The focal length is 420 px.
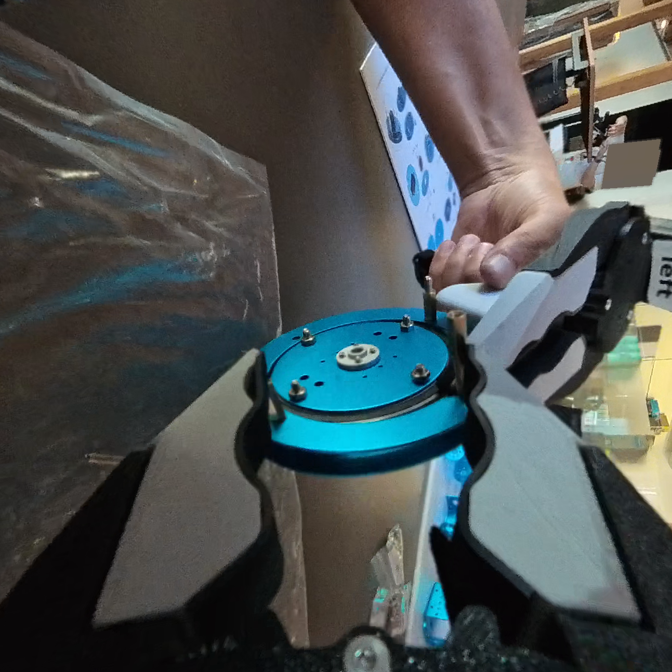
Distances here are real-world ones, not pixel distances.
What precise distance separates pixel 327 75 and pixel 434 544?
43.2 centimetres

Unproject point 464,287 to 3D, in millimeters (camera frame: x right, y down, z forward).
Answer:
(65, -23, 210)

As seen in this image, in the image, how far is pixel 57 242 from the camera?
0.143m

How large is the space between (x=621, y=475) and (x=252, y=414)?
3.18 inches

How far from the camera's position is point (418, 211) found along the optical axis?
1.554ft

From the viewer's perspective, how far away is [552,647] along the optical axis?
0.174ft

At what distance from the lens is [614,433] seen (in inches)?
160.78

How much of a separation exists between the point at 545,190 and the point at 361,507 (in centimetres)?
24.2

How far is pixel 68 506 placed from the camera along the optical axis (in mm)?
132

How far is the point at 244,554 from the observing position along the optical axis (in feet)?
0.215

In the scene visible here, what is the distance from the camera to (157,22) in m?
0.191

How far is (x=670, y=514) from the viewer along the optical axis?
141.98 inches

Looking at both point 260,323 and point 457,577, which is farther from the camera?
point 260,323

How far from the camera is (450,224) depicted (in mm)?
589

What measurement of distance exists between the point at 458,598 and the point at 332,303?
332 mm

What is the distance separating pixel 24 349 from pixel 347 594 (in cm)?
24.5

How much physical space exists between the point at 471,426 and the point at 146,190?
5.89 inches

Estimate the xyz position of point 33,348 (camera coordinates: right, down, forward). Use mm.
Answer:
(-88, 5, 132)

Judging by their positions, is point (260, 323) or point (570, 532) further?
point (260, 323)

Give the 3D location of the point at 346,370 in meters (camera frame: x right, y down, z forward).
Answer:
(0.005, 0.015, 0.164)
